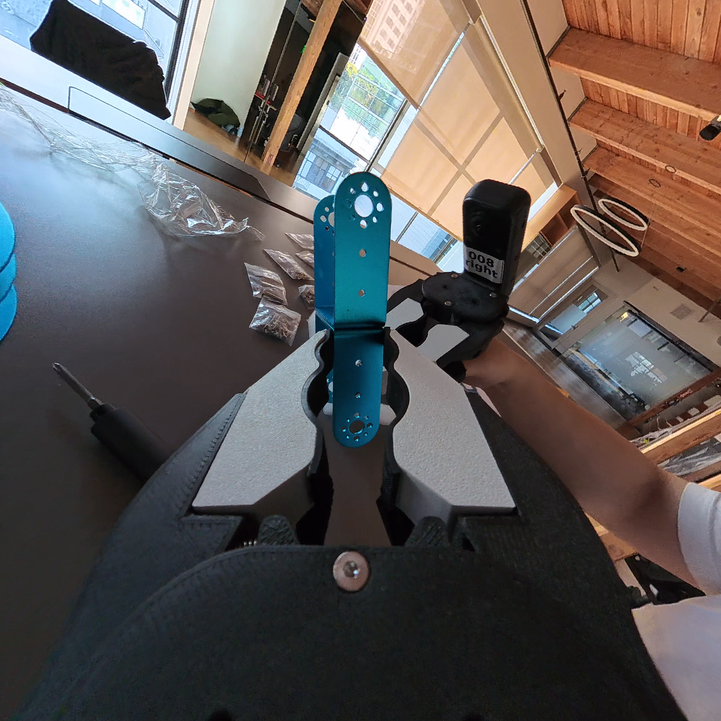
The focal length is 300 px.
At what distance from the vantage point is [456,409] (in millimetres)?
88

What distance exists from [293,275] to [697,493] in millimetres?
492

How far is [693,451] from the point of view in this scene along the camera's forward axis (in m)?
4.47

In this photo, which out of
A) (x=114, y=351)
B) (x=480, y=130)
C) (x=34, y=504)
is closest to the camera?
(x=34, y=504)

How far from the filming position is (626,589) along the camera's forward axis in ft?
7.07

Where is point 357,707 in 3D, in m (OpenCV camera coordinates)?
(0.000, 0.043, 0.038)

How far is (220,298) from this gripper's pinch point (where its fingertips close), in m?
0.17

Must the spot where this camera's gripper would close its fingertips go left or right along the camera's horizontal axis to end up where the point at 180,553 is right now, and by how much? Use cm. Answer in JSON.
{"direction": "left", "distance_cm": 3.3}

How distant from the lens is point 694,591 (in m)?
1.70

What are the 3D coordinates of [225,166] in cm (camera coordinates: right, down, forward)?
(-23.0, -33.0, 51.5)

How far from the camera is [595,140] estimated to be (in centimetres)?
493.7

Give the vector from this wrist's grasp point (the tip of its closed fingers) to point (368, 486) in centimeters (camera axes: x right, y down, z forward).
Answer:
(0.6, 10.2, 5.6)

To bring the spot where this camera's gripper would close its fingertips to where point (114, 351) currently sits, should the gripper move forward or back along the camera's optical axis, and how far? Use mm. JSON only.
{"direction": "forward", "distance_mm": 20}

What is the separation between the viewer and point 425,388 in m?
0.10

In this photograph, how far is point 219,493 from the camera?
0.07 m

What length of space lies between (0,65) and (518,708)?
2.021 ft

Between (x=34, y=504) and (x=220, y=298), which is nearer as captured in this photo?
(x=34, y=504)

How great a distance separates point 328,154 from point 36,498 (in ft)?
13.96

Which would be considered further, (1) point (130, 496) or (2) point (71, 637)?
(1) point (130, 496)

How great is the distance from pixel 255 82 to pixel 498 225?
477.1 cm

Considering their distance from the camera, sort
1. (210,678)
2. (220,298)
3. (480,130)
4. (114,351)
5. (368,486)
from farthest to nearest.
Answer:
(480,130)
(220,298)
(368,486)
(114,351)
(210,678)

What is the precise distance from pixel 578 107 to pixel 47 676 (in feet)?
21.15

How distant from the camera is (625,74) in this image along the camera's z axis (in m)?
3.05

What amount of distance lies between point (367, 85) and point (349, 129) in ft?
1.38

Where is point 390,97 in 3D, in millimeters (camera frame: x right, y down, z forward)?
(337, -2927, 3371)

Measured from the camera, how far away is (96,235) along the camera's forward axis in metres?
0.23

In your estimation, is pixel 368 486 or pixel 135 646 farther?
pixel 368 486
